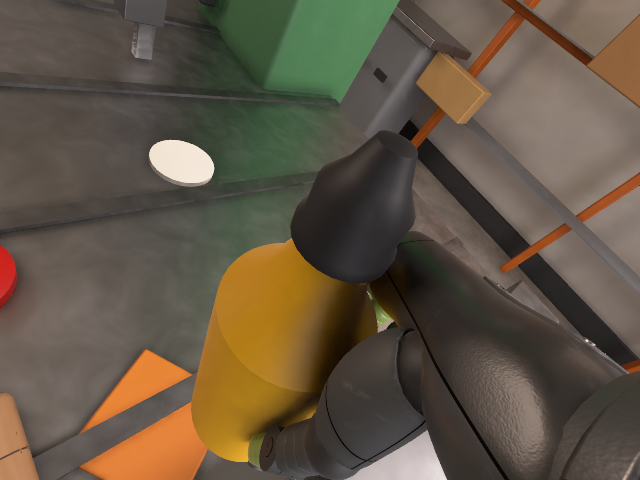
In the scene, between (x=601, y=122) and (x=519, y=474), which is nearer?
(x=519, y=474)

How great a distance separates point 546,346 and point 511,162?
9.007ft

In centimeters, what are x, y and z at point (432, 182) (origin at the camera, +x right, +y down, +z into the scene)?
(104.2, -53.3, 319.3)

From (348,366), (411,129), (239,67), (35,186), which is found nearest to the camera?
(348,366)

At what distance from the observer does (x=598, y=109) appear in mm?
2413

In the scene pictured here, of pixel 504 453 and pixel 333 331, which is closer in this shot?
pixel 504 453

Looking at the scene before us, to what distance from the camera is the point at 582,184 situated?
257.1 centimetres

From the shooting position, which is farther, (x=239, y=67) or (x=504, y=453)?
(x=239, y=67)

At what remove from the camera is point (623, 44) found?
1.728m

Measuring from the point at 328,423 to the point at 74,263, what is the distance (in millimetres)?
406

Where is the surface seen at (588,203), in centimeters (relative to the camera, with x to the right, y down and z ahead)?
(200.3, -27.2, 257.2)

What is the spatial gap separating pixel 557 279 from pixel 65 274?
3.267 meters

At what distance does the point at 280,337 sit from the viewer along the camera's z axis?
0.389 feet

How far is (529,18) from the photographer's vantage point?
2.245m

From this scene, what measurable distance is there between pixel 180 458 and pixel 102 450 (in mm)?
67

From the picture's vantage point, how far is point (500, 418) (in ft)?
0.216

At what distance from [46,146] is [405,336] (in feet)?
1.851

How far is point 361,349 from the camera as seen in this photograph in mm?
102

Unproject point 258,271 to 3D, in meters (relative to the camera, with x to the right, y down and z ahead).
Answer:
(-0.023, 0.012, 0.130)

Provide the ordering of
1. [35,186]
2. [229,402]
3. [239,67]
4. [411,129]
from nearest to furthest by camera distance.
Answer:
[229,402]
[35,186]
[239,67]
[411,129]

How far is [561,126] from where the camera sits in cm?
257.9

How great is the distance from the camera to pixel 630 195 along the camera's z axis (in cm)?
239.9
